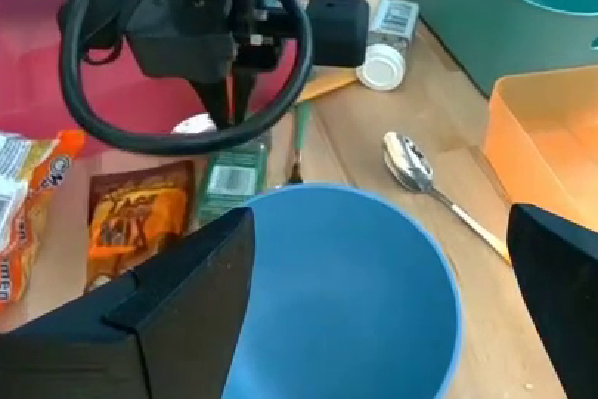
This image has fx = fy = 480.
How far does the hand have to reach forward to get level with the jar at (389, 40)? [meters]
0.366m
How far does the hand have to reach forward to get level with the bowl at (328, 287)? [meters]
0.163m
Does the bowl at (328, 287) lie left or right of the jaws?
left
